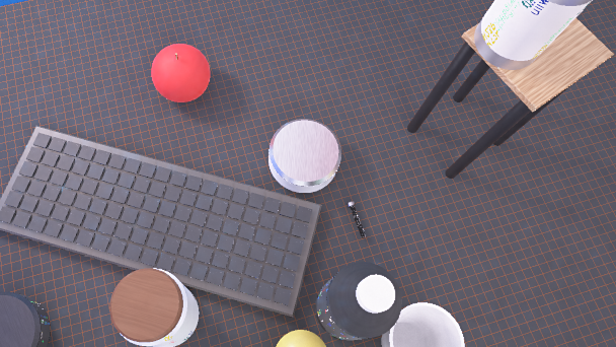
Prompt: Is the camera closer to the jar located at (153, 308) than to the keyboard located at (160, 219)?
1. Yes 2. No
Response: 1

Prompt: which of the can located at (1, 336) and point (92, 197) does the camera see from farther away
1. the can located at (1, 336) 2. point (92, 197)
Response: 2

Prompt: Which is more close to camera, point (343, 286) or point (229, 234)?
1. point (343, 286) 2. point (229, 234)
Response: 1

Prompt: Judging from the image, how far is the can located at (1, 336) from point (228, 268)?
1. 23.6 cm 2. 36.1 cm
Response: 1

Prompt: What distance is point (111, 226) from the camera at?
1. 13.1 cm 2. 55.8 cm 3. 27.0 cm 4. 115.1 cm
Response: 2

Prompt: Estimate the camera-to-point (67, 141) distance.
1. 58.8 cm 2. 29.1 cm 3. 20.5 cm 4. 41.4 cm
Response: 1

